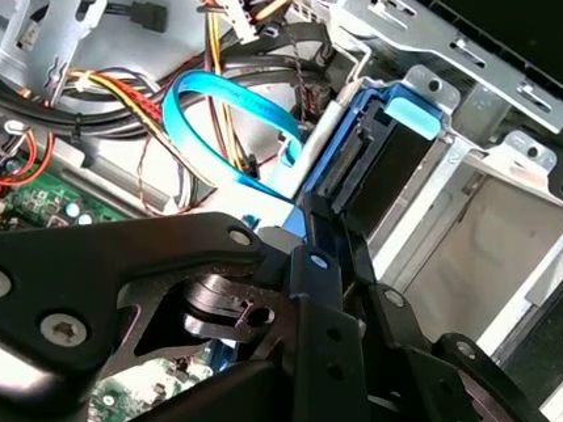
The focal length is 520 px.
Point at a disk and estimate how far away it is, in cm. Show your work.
Location: (391, 139)
Endpoints: (369, 171), (401, 189)
Size in the image = √((401 - 369)² + (189 - 171)²) = 37 px
Actual size ≈ 1.2 cm
Distance = focal length · actual size / size in the image = 520 · 1.2 / 37 = 16.9 cm
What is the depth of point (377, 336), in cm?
11.3
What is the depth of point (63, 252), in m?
0.082
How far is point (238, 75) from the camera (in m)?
0.232
